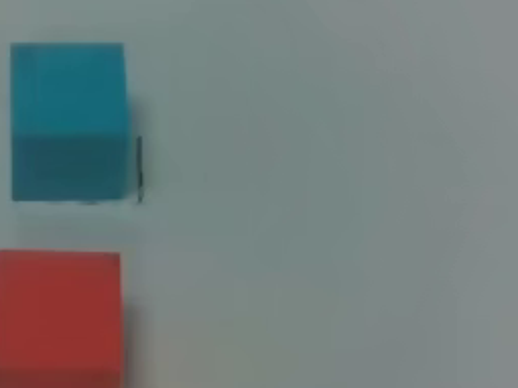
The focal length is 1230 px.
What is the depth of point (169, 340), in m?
0.408
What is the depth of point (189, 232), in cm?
43.5
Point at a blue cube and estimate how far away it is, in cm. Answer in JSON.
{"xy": [66, 118], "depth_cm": 41.6}
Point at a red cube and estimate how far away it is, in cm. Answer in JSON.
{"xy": [55, 332], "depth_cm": 36.7}
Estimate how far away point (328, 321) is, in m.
0.415
